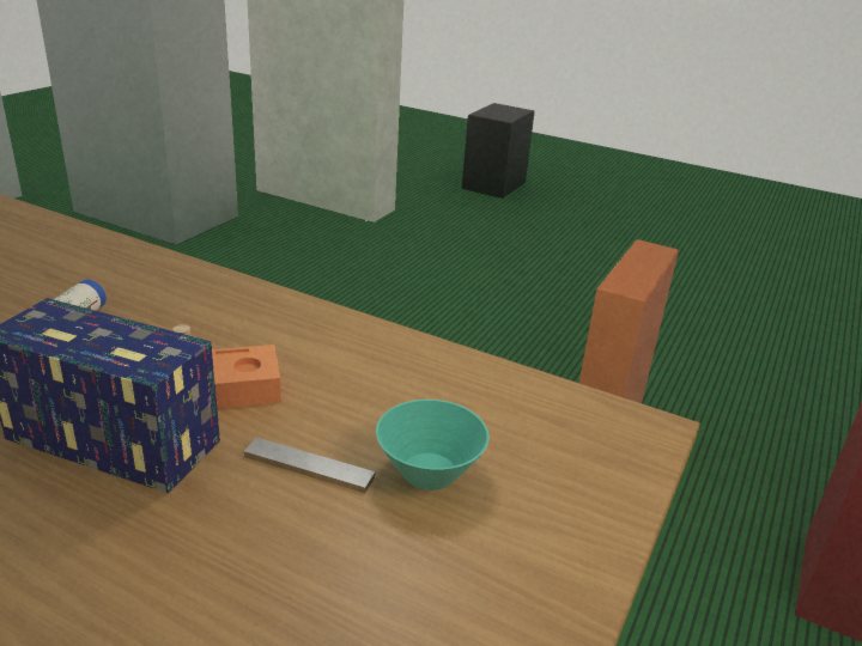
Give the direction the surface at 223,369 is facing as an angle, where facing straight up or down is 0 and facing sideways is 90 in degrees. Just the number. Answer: 0
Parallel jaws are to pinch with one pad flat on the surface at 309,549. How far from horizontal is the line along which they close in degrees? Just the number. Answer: 90
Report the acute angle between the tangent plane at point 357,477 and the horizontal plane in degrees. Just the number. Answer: 1
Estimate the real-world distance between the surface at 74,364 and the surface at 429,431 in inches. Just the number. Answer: 16.4
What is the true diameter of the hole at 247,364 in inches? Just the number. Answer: 1.4
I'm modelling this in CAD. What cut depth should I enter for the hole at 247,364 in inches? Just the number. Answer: 0.4
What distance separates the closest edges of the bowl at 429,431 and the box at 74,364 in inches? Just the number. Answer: 7.8
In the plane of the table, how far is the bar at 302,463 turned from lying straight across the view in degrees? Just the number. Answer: 20
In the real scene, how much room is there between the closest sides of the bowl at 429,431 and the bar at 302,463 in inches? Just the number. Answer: 1.0
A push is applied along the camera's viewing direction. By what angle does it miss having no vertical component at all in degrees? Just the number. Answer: 30
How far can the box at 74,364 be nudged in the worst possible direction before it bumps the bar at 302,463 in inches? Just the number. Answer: 1.7
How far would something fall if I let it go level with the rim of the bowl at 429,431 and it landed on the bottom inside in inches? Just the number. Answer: 2.3
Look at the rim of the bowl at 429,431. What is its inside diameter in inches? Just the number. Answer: 5.0
